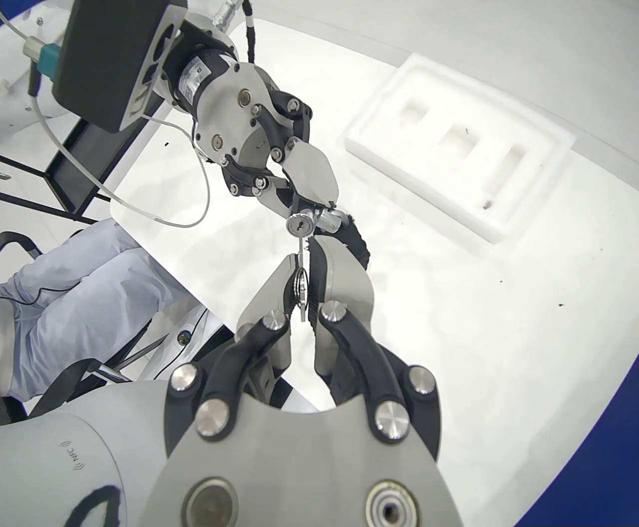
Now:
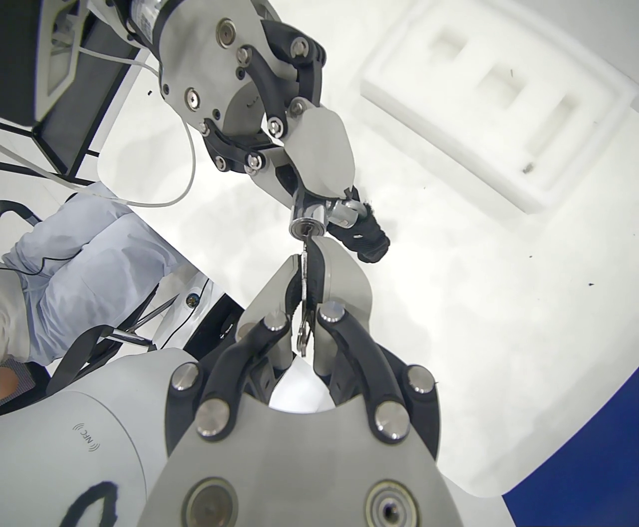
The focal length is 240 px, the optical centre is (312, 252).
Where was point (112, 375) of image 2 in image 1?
[102, 399]
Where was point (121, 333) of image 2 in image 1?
[107, 369]
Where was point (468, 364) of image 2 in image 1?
[455, 387]
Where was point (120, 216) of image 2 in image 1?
[123, 251]
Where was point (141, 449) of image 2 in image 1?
[125, 475]
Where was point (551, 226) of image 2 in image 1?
[515, 253]
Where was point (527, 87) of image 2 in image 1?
[480, 141]
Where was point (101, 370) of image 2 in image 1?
[90, 394]
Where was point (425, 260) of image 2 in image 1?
[407, 287]
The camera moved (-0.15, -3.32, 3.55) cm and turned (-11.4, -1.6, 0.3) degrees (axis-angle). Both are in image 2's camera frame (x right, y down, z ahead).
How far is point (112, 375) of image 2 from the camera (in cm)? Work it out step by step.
Same point in image 1: (102, 399)
Lens distortion: too large to triangulate
Estimated depth ≈ 32.5 cm
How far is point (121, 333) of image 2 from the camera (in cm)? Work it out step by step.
Same point in image 1: (107, 369)
Lens distortion: too large to triangulate
Estimated depth ≈ 64.0 cm
